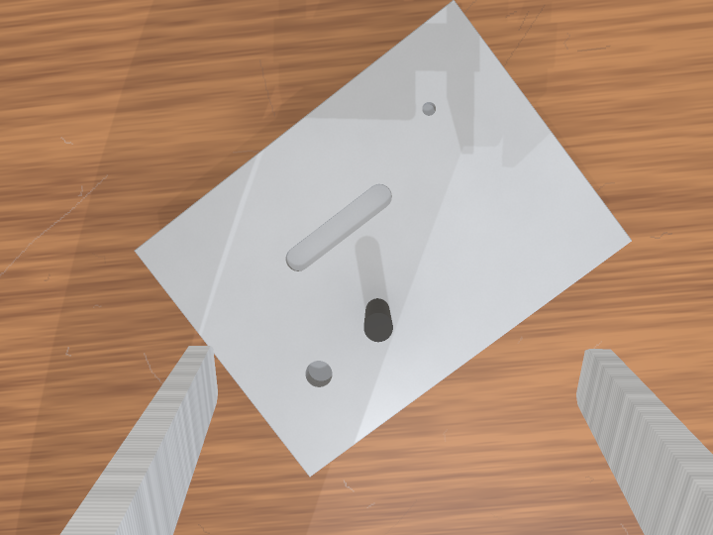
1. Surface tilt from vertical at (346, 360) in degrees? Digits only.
90
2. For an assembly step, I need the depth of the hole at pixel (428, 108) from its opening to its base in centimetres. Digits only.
0.5
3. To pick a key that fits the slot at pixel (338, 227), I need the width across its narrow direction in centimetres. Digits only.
1.1
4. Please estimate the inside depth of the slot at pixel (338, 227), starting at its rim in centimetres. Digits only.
0.4
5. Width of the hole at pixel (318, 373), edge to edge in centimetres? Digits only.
1.2
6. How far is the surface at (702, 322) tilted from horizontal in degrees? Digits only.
0
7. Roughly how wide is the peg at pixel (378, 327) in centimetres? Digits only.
1.1
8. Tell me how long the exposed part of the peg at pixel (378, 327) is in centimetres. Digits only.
4.4
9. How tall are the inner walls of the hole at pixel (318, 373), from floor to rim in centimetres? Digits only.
1.0
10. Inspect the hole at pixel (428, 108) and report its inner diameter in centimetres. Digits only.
0.6
